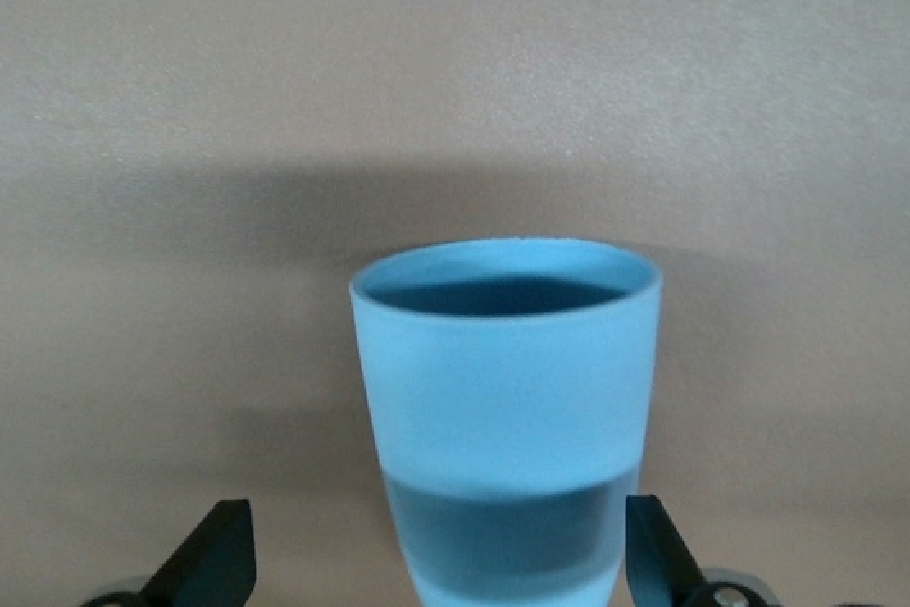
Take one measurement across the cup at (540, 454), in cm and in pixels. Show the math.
Real size ≈ 7.2 cm
Endpoints: (377, 454), (641, 454)
Apparent size = 641 − 377 = 264 px
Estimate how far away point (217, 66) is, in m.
0.19
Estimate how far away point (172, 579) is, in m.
0.12
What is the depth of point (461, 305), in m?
0.19
